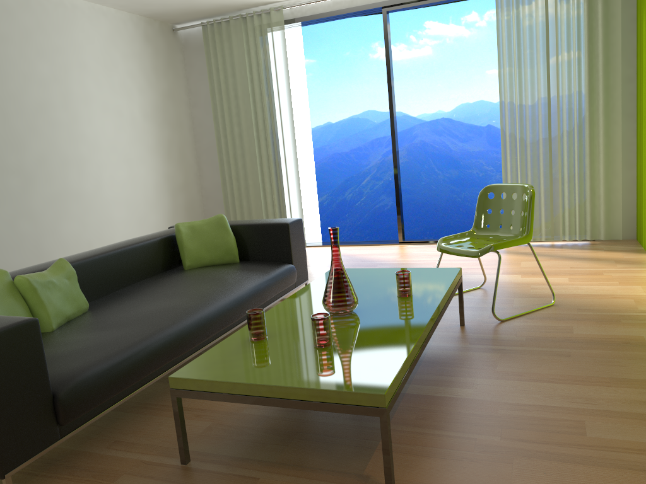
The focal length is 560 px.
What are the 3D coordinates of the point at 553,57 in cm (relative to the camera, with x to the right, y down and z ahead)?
(206, -165, 501)

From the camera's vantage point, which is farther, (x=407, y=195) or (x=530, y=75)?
(x=407, y=195)

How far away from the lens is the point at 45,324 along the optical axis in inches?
103

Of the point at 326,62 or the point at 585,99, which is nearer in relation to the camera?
the point at 585,99

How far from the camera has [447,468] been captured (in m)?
1.89

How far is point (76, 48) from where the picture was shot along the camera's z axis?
16.5ft

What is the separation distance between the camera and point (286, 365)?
2011mm

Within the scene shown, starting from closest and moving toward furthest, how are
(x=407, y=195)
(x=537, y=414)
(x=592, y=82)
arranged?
(x=537, y=414) < (x=592, y=82) < (x=407, y=195)

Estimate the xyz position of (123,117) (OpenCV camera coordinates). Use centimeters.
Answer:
(-199, -124, 558)

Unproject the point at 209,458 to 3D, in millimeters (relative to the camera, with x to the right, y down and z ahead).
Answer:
(-424, 812, 2096)

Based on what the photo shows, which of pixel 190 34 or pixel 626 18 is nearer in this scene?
pixel 626 18

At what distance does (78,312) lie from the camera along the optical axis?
2867mm

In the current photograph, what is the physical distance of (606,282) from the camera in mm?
3880

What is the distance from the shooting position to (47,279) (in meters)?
2.71

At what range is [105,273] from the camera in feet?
10.7

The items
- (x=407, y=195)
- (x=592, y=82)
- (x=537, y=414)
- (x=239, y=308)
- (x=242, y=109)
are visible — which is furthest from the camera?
(x=407, y=195)

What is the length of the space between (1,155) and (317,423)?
11.5 ft

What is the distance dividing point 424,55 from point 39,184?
8.77m

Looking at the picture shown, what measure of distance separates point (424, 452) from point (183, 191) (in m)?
5.06

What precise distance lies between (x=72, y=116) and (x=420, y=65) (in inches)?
321

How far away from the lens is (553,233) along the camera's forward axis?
5.30 meters

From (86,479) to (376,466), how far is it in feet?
3.45

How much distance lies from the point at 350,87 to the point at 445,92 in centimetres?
196
